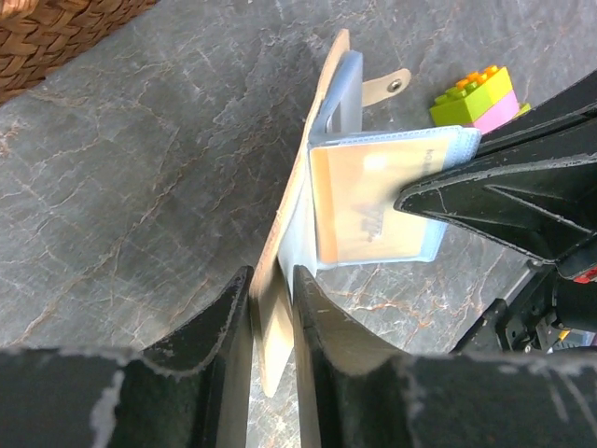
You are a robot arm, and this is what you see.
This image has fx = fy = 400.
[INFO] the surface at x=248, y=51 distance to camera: 23 cm.
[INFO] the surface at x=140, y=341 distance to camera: 20 cm.
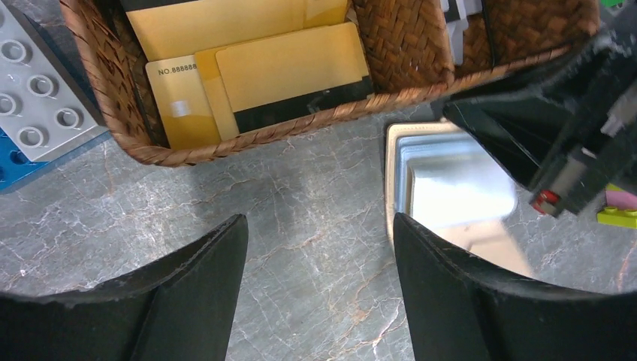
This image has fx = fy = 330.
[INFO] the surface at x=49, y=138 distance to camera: 14 cm.
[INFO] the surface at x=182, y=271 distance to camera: 9 cm.
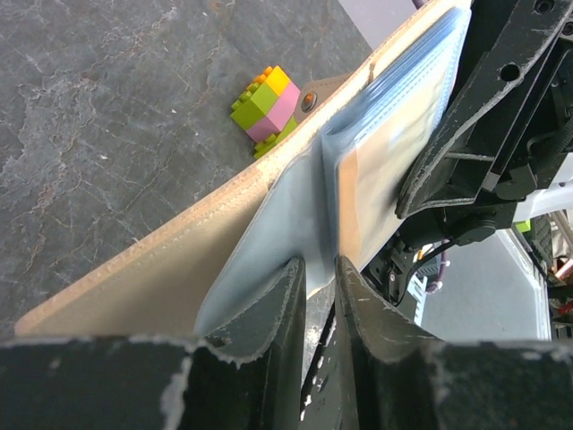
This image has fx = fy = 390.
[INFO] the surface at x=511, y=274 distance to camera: 73 cm.
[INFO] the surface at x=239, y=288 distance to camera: 12 cm.
